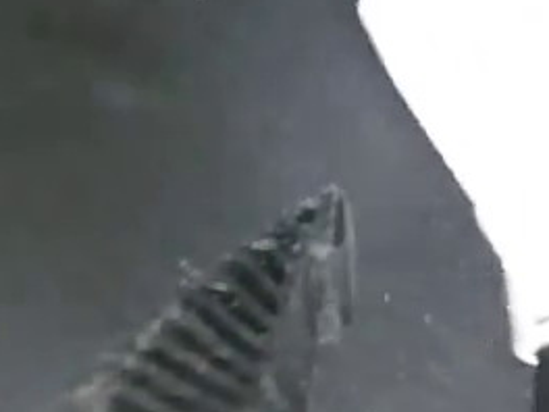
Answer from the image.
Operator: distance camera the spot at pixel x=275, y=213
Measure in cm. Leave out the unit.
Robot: 19.5
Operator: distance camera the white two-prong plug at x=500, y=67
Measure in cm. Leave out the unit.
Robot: 14.3
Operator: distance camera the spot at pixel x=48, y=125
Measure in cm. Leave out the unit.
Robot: 19.1
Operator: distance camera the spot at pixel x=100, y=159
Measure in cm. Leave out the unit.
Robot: 19.3
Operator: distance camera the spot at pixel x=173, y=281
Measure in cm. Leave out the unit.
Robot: 20.9
